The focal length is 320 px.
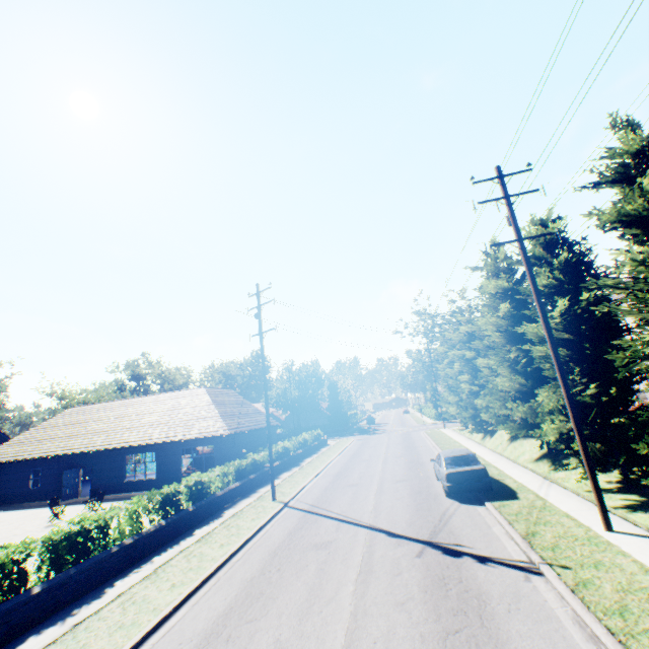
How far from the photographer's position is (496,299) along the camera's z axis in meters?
18.9

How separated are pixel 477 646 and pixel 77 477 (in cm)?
3116

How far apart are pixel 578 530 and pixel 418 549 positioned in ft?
14.7

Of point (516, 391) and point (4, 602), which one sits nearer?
point (4, 602)

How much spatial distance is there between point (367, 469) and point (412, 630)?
16.6 meters

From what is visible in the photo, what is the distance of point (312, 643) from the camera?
6211 mm

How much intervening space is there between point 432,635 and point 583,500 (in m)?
8.88

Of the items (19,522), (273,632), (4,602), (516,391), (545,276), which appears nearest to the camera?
(273,632)

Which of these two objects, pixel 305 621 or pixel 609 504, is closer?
pixel 305 621

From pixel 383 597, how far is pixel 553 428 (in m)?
9.37

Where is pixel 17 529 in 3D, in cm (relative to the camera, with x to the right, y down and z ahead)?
(-1700, 1138, 1798)

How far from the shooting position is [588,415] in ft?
40.4

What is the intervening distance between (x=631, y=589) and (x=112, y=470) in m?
30.7

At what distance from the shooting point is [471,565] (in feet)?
27.2

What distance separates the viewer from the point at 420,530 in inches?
426

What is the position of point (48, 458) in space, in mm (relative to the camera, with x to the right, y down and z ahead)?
(-23218, 11290, 27266)

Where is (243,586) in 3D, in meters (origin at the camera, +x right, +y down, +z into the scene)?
(-2.16, 7.02, 8.69)

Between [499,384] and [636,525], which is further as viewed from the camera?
[499,384]

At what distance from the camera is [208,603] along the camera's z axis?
8086 mm

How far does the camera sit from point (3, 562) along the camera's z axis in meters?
8.05

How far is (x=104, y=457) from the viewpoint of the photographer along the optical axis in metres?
26.2

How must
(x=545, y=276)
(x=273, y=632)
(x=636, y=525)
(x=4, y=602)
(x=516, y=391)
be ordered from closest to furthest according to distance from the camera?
(x=273, y=632), (x=4, y=602), (x=636, y=525), (x=545, y=276), (x=516, y=391)

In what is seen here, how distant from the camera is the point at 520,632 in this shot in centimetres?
583
